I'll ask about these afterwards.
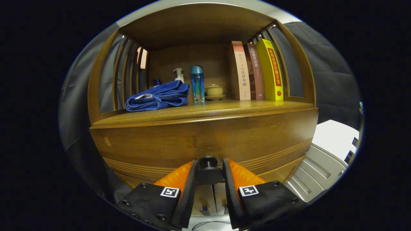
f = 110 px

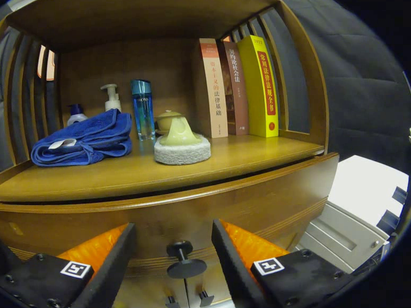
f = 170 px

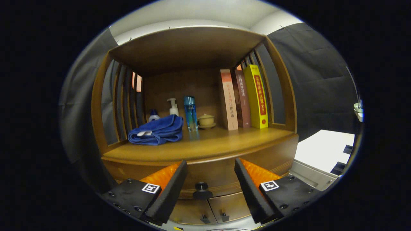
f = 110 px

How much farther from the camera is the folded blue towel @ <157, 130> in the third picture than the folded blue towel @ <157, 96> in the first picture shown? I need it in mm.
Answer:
63 millimetres
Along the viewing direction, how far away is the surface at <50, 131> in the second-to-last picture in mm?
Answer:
302 millimetres
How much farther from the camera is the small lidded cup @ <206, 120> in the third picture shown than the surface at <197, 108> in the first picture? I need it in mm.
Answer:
282 millimetres
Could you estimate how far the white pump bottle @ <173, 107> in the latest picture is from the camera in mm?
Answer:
486 millimetres
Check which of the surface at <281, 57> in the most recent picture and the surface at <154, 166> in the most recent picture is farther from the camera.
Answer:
the surface at <281, 57> in the most recent picture
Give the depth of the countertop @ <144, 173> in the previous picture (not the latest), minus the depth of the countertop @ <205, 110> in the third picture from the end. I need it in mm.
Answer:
38 millimetres
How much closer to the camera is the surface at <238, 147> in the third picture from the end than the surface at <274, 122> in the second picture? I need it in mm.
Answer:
210 millimetres
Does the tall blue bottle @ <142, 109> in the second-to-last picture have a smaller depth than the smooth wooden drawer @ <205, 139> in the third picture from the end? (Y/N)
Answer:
N
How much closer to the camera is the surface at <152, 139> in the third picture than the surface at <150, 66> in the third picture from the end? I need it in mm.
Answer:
139 millimetres
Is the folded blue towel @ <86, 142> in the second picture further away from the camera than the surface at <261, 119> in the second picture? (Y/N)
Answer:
N
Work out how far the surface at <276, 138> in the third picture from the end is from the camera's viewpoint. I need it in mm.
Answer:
150 millimetres
